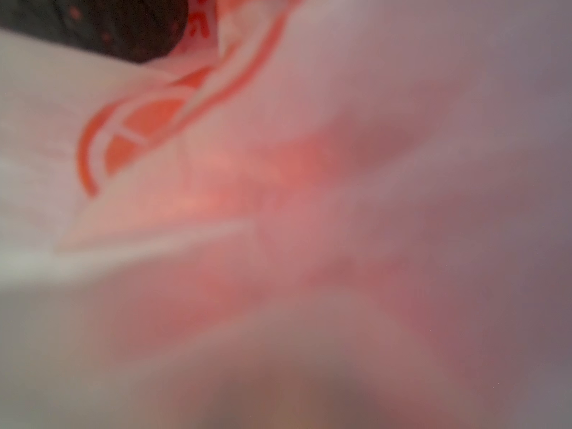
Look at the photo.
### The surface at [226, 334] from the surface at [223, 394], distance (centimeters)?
3.2cm

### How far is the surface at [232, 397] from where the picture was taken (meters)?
0.151m

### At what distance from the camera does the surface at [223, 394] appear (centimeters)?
15.0cm

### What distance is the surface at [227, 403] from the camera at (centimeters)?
15.3cm

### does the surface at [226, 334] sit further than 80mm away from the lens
yes

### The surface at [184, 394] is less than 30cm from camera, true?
yes

